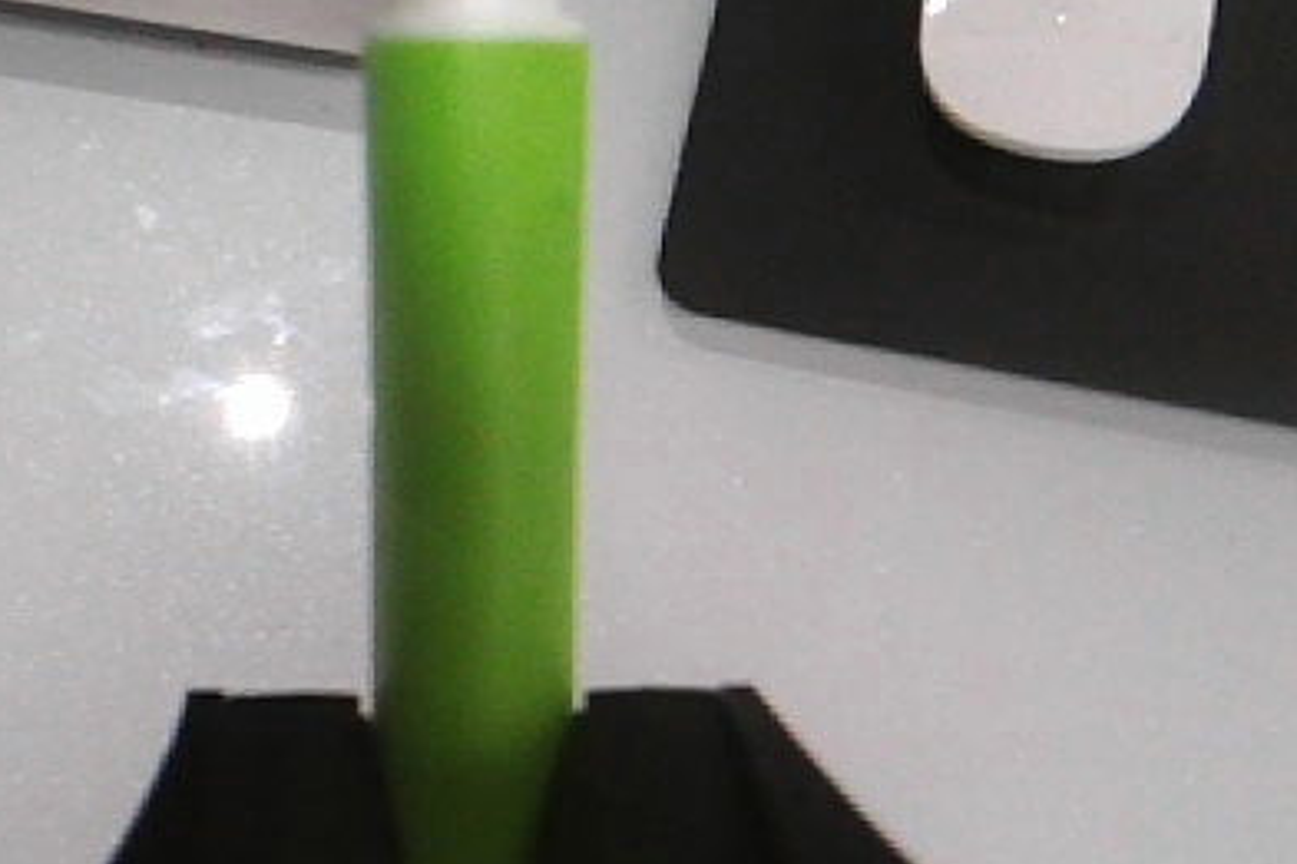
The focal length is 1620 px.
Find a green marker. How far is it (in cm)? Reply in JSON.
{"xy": [474, 64], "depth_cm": 9.6}
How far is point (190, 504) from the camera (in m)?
0.310
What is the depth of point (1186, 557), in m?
0.299
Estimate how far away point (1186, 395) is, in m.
0.313
